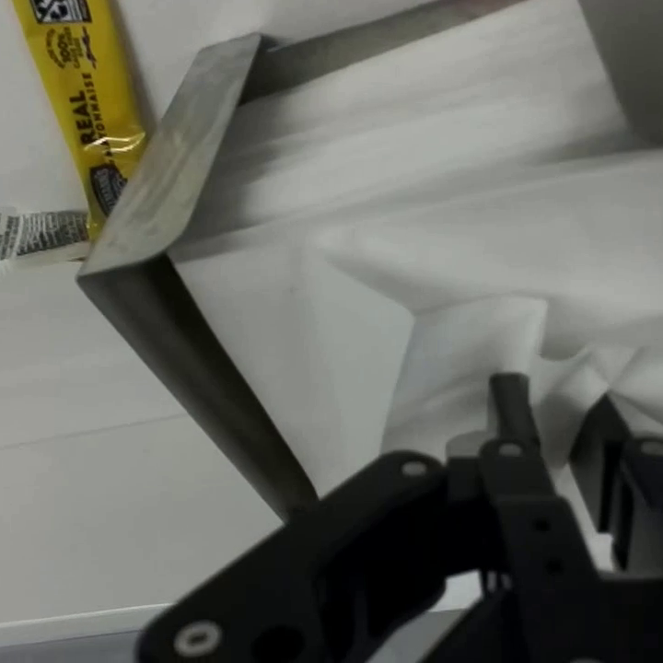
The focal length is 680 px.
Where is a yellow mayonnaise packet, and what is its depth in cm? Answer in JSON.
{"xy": [68, 26], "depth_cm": 20.5}
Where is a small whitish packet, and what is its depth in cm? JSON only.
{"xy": [40, 238], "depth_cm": 24.3}
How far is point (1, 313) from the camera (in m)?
0.30
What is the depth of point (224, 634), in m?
0.08
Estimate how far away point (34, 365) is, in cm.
32.1
